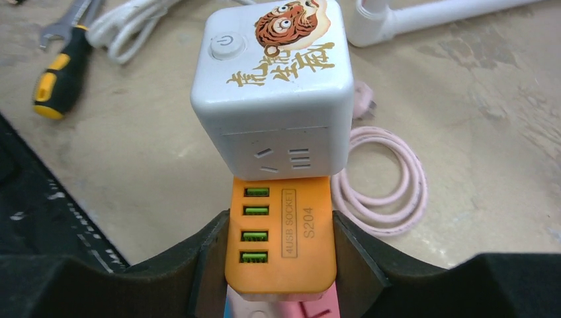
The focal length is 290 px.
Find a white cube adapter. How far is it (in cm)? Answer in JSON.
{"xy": [273, 89], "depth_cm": 9.2}
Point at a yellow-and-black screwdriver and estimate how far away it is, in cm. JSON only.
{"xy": [59, 87], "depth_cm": 25.3}
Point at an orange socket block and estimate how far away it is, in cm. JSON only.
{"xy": [281, 266], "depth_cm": 12.0}
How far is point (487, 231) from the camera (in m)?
0.264
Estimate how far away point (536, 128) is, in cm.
30.3
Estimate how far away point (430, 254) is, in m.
0.254
